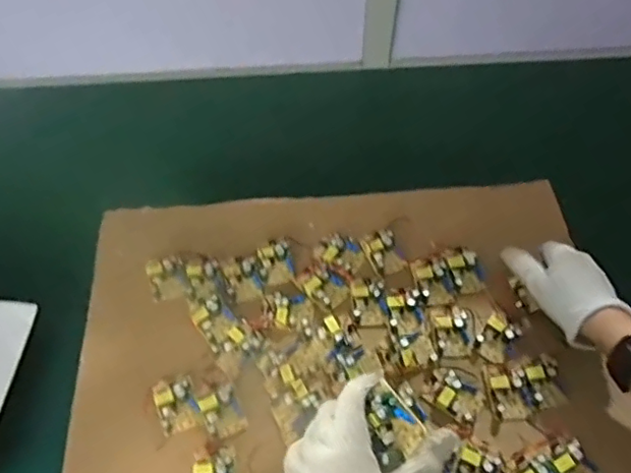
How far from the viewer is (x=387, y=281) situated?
1.949 feet

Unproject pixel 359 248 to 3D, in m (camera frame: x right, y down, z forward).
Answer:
(0.047, 0.013, 0.606)

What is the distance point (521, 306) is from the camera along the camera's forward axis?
22.12 inches

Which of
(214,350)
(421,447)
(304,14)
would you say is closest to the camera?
(421,447)

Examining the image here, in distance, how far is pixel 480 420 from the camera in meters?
0.508

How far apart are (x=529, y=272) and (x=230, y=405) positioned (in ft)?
1.001

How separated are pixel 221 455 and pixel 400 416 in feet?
0.601

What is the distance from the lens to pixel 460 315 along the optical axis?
54.7cm

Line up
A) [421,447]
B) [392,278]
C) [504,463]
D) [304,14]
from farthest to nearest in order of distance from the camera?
[304,14] > [392,278] > [504,463] > [421,447]

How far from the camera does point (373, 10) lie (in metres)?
0.849

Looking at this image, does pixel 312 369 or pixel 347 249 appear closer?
pixel 312 369

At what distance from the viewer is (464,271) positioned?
59.0cm

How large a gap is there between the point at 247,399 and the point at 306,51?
59.6cm

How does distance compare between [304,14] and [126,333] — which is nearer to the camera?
[126,333]

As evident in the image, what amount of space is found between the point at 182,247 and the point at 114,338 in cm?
11.8

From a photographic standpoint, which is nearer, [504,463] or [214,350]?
[504,463]

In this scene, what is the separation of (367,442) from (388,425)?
0.020 m

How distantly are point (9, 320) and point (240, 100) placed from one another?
444mm

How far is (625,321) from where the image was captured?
0.464 meters

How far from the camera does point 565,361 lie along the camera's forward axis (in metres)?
0.554

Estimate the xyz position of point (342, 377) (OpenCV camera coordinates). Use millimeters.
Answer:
(25, 132, 528)

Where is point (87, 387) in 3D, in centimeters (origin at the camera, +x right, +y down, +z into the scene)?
(-20.7, 13.7, 51.8)

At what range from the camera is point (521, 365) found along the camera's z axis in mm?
524
